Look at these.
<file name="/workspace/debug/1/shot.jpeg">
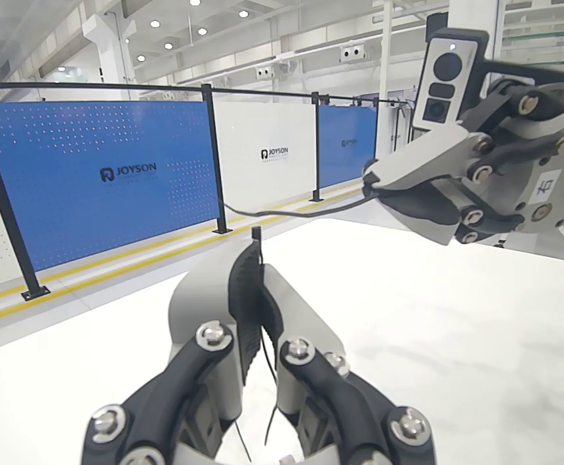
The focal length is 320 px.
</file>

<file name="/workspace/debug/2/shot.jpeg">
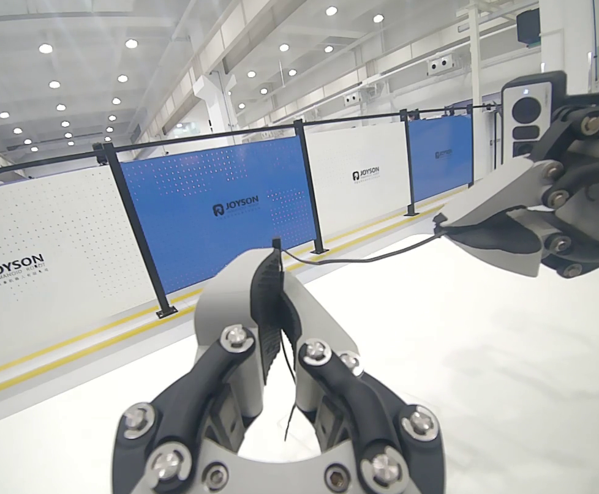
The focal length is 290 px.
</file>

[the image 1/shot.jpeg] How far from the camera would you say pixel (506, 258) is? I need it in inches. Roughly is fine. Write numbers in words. Twenty-one inches
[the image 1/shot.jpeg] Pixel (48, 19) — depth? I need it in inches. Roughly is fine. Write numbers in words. One hundred seventy-one inches
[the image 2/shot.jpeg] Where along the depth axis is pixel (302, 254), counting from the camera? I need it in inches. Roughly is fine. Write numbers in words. One hundred seven inches
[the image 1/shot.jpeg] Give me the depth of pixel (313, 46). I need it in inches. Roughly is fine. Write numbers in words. Two hundred nineteen inches
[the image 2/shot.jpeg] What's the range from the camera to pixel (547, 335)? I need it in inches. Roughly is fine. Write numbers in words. Thirteen inches
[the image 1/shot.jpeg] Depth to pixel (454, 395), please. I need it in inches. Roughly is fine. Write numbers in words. Eleven inches
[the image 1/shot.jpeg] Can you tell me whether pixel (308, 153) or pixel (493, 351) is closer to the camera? Pixel (493, 351)
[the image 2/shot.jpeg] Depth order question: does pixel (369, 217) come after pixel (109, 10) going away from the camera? No
